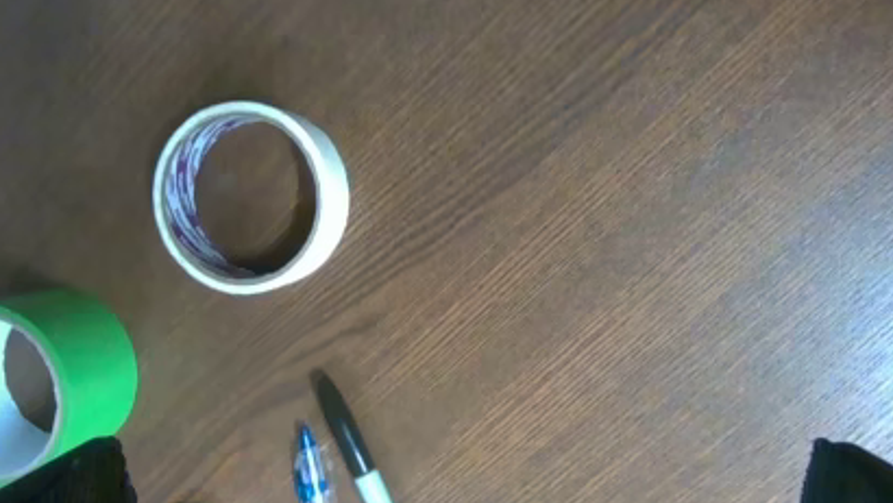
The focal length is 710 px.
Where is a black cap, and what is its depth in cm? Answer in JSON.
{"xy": [329, 395], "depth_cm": 35.0}
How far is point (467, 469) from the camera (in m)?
0.34
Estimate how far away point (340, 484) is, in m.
0.35
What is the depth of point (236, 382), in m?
0.36
